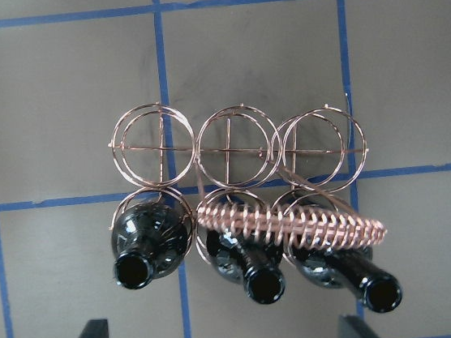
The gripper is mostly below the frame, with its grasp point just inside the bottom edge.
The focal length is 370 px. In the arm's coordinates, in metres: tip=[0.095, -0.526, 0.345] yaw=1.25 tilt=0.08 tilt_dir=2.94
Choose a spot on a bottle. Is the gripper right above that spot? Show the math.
Bottle: at (148, 231)
Going straight down, the gripper lands at: (208, 242)
Gap right in the image ≈ -0.049 m
Gap up in the image ≈ 0.022 m
Image right, in the arm's axes = (cos(yaw), sin(yaw)) = (cos(1.25), sin(1.25)) = (0.315, 0.949)
Image up, in the arm's axes = (-sin(yaw), cos(yaw)) = (-0.949, 0.315)
Move = gap right × image right + gap up × image up = -0.049 × (0.315, 0.949) + 0.022 × (-0.949, 0.315) = (-0.036, -0.040) m
Goal = tip + move = (0.095, -0.526) + (-0.036, -0.040) = (0.059, -0.566) m
Length of the move = √((-0.036)² + (-0.040)²) = 0.054 m
Lined up (within 0.02 m)? 0.054 ≥ 0.02, so no
